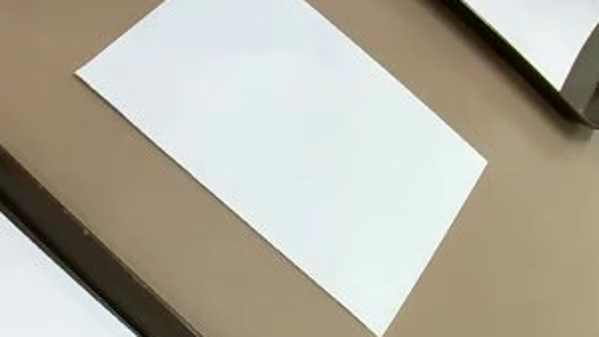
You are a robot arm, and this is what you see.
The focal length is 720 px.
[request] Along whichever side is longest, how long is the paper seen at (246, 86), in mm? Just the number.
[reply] 294
